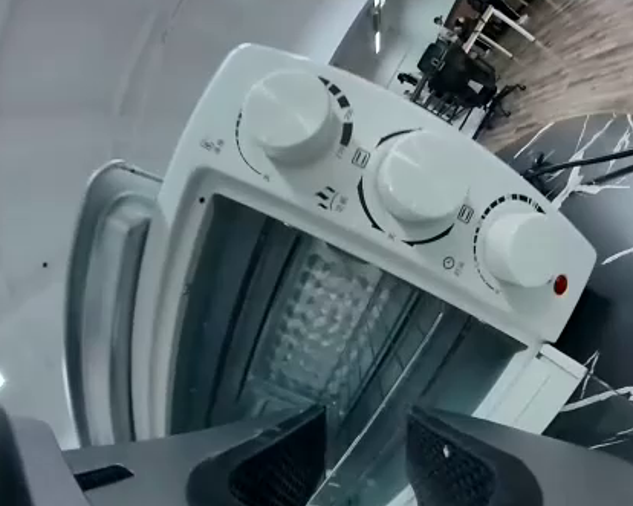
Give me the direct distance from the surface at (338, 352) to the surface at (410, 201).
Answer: 33.9 cm
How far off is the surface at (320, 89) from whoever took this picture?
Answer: 8.5 cm
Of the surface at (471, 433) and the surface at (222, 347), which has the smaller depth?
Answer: the surface at (471, 433)
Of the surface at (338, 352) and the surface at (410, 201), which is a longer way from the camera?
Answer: the surface at (338, 352)
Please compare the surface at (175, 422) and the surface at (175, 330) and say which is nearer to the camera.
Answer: the surface at (175, 330)
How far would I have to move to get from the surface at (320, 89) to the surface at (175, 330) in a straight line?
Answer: 14.5 cm
